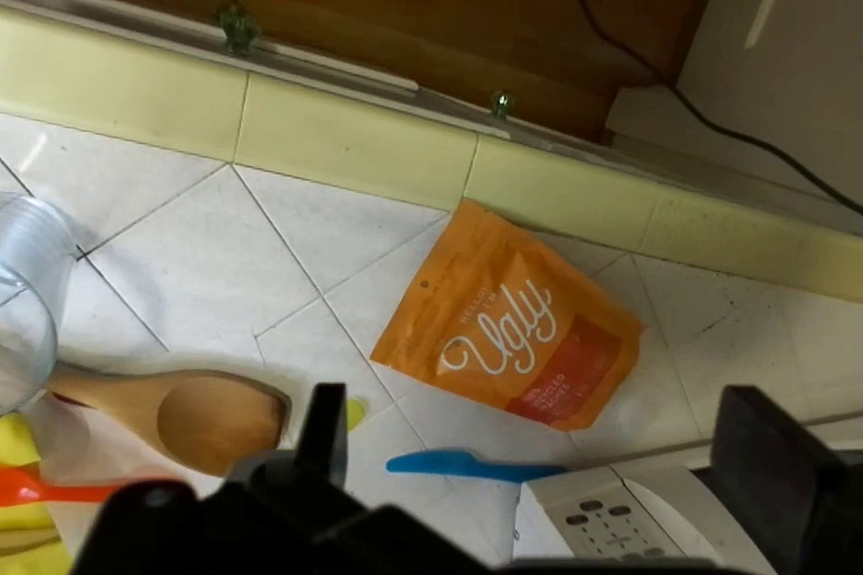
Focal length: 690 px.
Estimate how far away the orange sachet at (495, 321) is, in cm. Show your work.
Actual size: about 17.6 cm
Opposite edges: (415, 276), (616, 389)
Size in the image = sqrt((616 - 415)^2 + (389 - 276)^2) = 231 px
Distance = focal length * actual size / size in the image = 690 * 17.6 / 231 = 52.6 cm
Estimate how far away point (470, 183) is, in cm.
47.0
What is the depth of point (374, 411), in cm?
53.2
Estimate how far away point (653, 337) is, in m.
0.568
